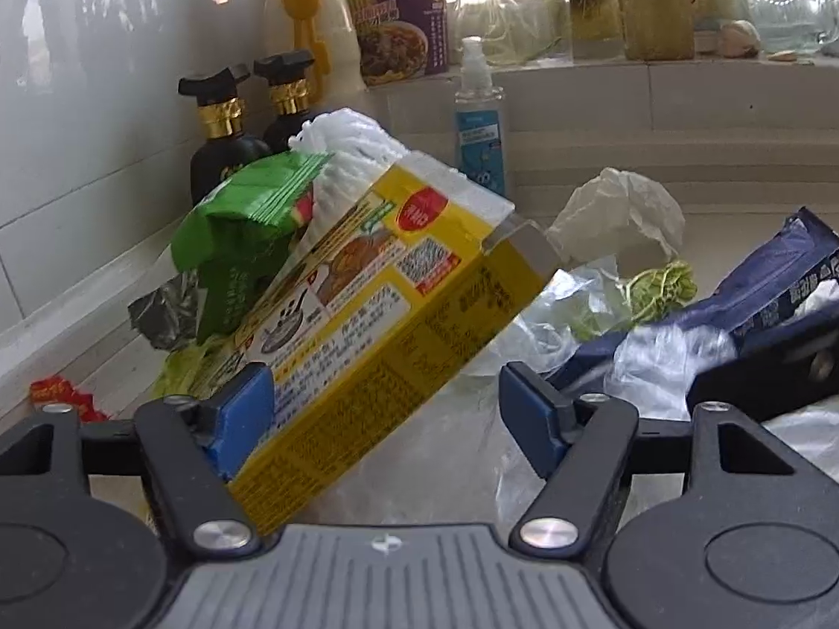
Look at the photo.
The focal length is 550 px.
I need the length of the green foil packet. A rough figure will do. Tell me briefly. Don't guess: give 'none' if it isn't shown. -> Best guess, 10 centimeters.
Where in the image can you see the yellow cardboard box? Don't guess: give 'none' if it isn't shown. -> (382, 304)
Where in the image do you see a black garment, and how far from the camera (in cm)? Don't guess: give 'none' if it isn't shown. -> none
